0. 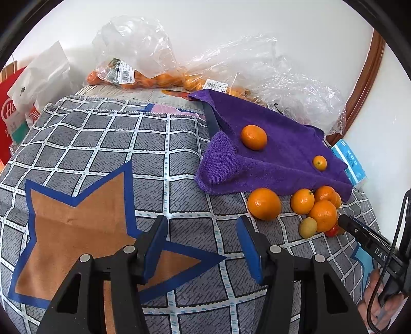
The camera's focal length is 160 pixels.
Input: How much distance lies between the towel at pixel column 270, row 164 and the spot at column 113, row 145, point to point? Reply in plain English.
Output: It comes to 177 mm.
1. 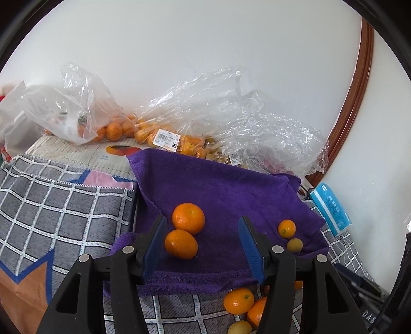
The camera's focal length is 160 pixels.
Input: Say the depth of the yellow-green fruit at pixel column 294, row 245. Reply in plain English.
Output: That's 208 mm.
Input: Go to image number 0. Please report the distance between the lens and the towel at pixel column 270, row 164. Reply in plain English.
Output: Close to 157 mm.
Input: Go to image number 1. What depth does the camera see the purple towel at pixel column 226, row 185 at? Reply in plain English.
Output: 305 mm, roughly.
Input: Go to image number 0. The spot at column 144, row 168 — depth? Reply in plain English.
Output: Estimated at 153 mm.
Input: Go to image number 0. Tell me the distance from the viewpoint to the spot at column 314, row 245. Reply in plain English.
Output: 147 mm or so.
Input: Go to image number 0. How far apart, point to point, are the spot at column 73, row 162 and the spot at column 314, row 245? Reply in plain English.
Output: I get 297 mm.
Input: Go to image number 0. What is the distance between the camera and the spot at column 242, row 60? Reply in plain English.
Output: It's roughly 316 mm from the lens.
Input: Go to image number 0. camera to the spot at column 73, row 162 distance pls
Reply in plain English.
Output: 127 mm or so.
